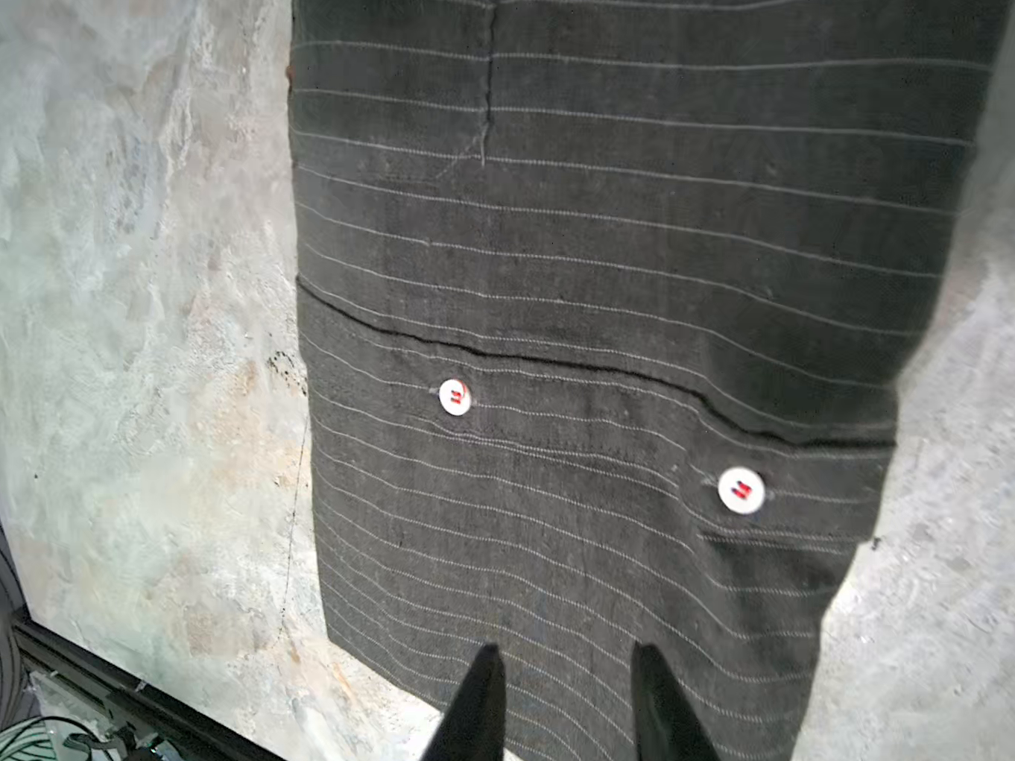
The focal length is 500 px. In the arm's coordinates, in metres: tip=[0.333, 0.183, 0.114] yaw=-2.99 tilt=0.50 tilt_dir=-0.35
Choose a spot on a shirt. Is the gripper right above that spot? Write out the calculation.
Shirt: pixel (604, 255)
Where the gripper would land: (662, 496)
Gap right in the image ~ -0.019 m
Gap up in the image ~ 0.072 m
Image right, in the arm's axes = (cos(yaw), sin(yaw)) = (cos(-2.99), sin(-2.99)) = (-0.989, -0.151)
Image up, in the arm's axes = (-sin(yaw), cos(yaw)) = (0.151, -0.989)
Move = gap right * image right + gap up * image up = -0.019 * (-0.989, -0.151) + 0.072 * (0.151, -0.989) = (0.030, -0.068) m
New position = tip + move = (0.333, 0.183) + (0.030, -0.068) = (0.363, 0.115) m
Distance to move = sqrt(0.030**2 + (-0.068)**2) = 0.074 m
Lined up (within 0.02 m)? 0.074 >= 0.02, so no
